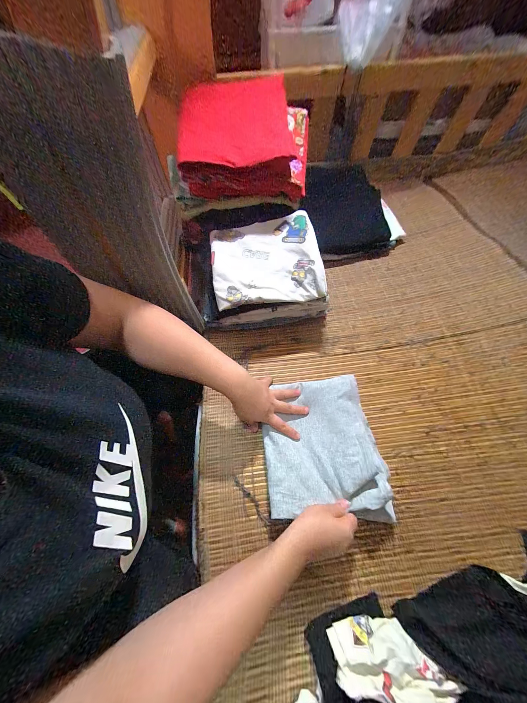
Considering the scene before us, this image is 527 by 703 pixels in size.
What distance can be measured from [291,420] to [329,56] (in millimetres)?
799

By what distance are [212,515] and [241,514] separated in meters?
0.048

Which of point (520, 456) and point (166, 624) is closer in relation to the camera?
point (166, 624)

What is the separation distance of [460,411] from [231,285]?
50.3 cm

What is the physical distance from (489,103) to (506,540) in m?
1.069

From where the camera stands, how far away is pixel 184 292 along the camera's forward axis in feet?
1.342

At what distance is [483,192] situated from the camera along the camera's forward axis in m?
0.700

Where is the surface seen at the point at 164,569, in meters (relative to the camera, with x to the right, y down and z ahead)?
(-0.144, 0.316, 0.330)

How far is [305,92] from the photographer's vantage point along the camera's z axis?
1.855 feet

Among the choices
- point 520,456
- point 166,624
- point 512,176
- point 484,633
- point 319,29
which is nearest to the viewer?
point 166,624

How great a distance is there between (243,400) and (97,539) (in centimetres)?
21.8

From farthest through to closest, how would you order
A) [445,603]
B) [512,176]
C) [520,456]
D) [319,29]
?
[512,176] > [319,29] > [520,456] > [445,603]

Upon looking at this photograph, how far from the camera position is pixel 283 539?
0.983ft

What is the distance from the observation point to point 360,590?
340mm

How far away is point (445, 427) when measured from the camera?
1.408 feet

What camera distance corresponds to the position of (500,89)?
2.045ft

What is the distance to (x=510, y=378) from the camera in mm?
440

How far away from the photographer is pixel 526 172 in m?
0.720

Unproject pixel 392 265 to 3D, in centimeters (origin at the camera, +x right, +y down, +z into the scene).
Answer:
(34.0, -22.7, 59.9)

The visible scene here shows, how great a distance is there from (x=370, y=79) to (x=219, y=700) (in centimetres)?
124.2

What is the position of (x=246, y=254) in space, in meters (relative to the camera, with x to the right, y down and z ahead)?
(-0.035, -0.199, 0.467)

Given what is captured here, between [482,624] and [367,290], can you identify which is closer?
[482,624]

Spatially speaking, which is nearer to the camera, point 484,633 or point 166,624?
point 166,624
